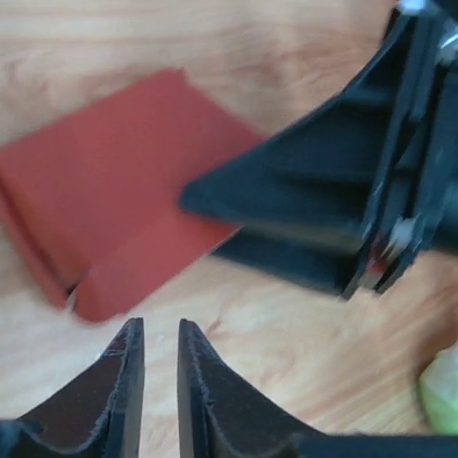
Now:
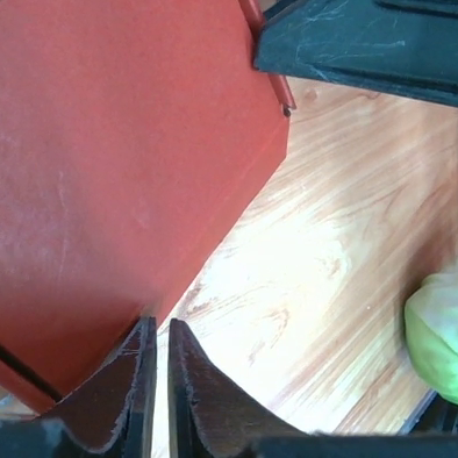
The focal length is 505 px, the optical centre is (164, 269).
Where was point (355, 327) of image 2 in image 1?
[365, 383]
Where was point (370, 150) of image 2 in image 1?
hidden
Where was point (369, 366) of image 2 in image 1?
[387, 423]
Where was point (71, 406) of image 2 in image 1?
on the gripper
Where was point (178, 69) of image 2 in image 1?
hidden
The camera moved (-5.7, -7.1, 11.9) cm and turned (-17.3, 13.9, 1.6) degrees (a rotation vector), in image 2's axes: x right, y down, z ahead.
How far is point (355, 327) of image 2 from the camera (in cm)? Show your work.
In image 1: (365, 383)
Lens distortion: small
With the camera's turn undone = (365, 383) rotated by (17.3, -13.9, -1.6) degrees = (231, 222)
Shift in x = 231 − 355 = -124 px
Pixels from centre = 231 − 164 = 67 px
Depth = (focal length × move right − pixels from centre × move ahead) / shift = (505 × (-5.7) − 67 × 11.9) / (-124) = (-2878.5 − 797.3) / (-124) = -3675.8 / (-124) = 29.6 cm
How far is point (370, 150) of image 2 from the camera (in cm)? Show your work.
In image 1: hidden, so can't triangulate
Depth by eye ≈ 26.9 cm
